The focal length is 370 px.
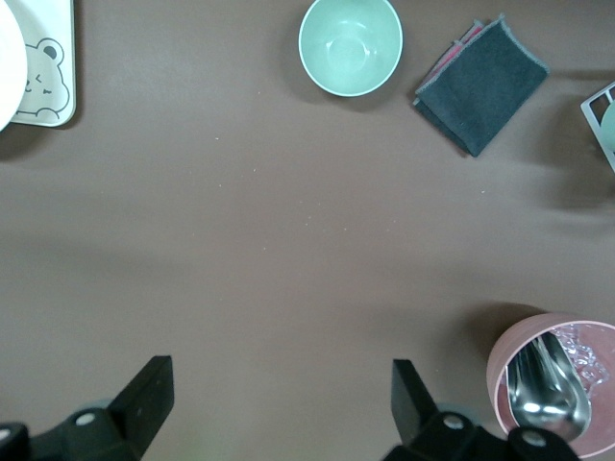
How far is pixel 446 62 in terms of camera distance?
1.520ft

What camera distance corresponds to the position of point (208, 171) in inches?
20.23

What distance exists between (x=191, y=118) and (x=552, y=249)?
0.536 m

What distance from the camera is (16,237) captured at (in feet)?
1.758

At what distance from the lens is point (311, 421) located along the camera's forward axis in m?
0.592

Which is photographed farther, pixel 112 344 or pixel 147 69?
pixel 112 344

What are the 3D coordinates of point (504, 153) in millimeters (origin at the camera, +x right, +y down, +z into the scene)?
(264, -107, 500)

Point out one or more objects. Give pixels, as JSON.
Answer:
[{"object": "plate", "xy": [7, 58]}]

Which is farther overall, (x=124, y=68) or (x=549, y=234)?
(x=549, y=234)

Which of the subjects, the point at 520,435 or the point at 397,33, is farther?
the point at 397,33

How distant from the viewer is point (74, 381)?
0.585 metres

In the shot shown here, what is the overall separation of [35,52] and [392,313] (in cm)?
60.5

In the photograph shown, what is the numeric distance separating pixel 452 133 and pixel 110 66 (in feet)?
1.505

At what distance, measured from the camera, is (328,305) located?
0.551 m

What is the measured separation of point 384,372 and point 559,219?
0.336 m

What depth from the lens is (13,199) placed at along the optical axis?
0.525 m

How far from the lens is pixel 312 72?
1.506 feet

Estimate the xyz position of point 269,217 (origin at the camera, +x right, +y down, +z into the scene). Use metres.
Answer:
(-0.057, -0.021, 0.525)
